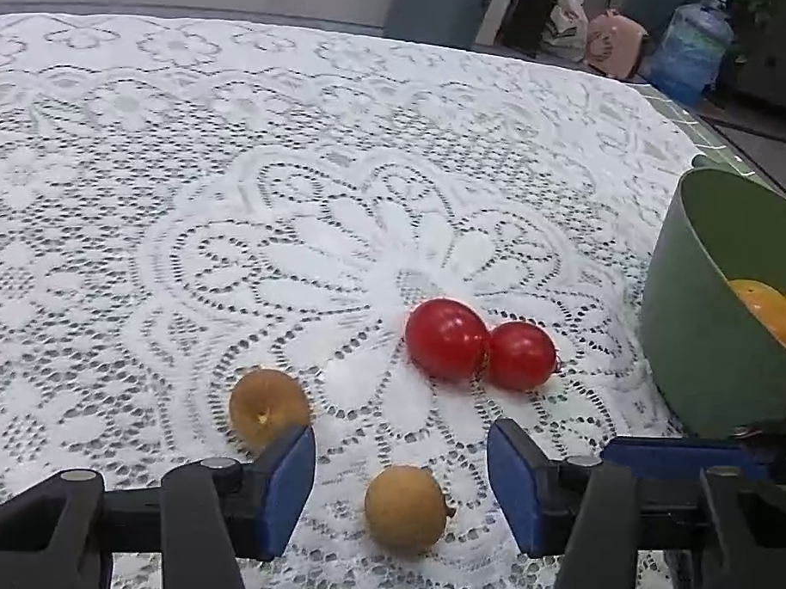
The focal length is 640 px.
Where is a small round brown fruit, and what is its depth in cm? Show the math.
Position in the image: (406, 511)
Endpoints: (367, 531), (442, 491)
Apparent size = √((442 − 367)² + (531 − 491)²) = 85 px
Real size ≈ 2.7 cm
Depth = focal length × real size ÷ apparent size = 640 × 2.7 ÷ 85 = 20.3 cm
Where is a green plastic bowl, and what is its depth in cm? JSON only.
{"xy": [697, 310], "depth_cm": 25.1}
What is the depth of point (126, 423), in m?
0.199
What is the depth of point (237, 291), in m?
0.262
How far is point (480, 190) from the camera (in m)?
0.392
